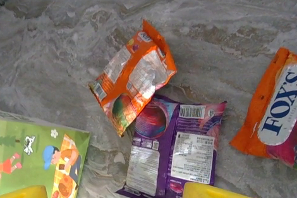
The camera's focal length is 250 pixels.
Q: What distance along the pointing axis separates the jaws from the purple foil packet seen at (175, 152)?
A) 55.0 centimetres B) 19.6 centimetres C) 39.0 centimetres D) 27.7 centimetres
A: B
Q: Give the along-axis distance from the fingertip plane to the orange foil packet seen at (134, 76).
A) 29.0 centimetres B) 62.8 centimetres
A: A
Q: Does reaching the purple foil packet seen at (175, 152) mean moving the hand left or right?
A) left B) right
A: B
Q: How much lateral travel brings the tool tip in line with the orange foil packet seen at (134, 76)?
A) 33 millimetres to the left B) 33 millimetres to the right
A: B
